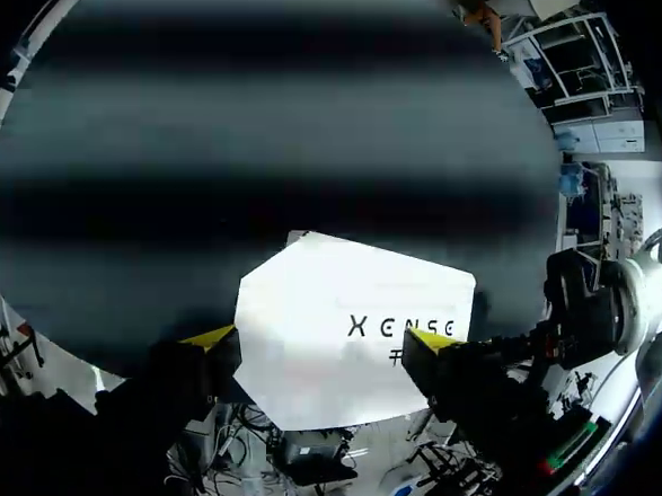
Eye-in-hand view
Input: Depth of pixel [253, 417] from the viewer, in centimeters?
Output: 83.2 cm.
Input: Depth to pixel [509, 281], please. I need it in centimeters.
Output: 32.7 cm.
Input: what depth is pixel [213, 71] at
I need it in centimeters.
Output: 15.1 cm.
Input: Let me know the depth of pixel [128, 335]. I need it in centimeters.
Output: 14.8 cm.
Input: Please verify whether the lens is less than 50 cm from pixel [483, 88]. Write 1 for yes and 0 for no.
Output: 1
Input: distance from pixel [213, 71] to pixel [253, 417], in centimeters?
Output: 117.6 cm.
